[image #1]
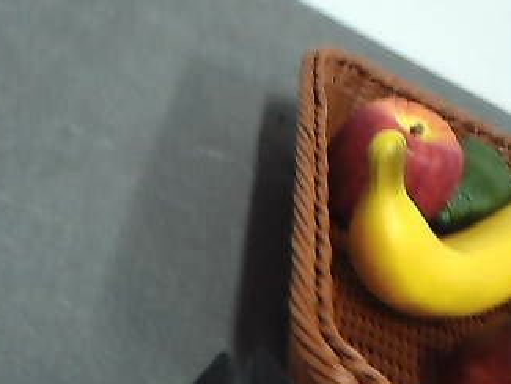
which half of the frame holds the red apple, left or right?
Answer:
right
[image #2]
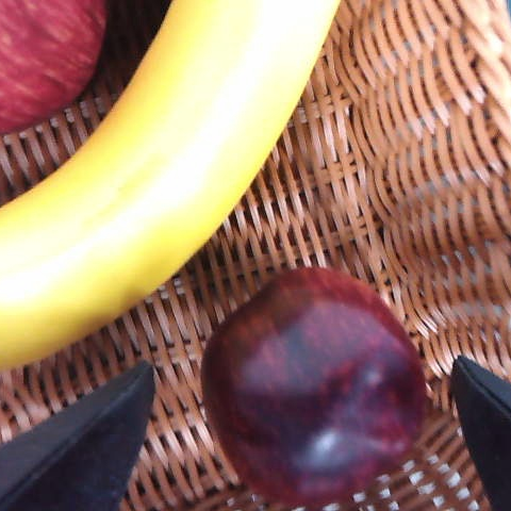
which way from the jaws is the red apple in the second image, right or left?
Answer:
left
